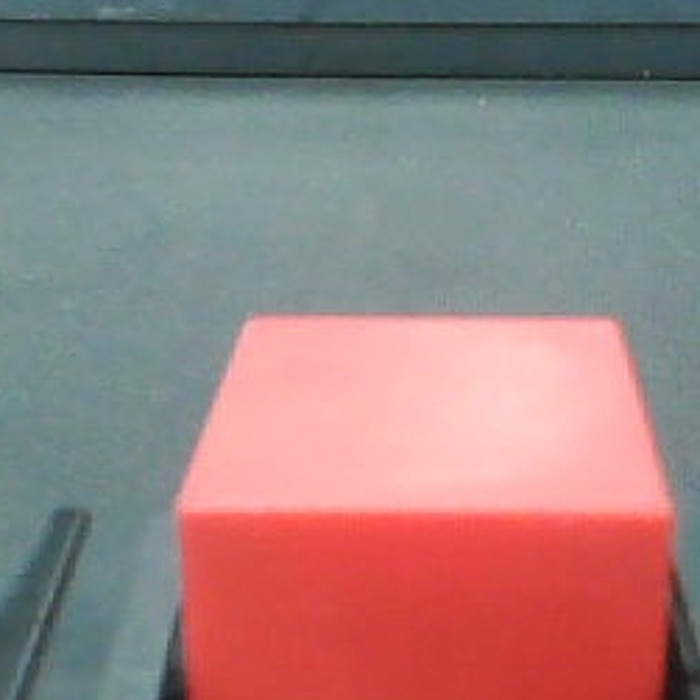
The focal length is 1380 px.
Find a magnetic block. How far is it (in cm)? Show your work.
Pixel: (425, 506)
Opposite edges: (185, 610), (667, 610)
Size in the image = 667 - 185 = 482 px
True size ≈ 3.3 cm
Distance = focal length × true size / size in the image = 1380 × 3.3 / 482 = 9.4 cm
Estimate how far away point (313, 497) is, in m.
0.094
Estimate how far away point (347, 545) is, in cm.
9.4
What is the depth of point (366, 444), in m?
0.101
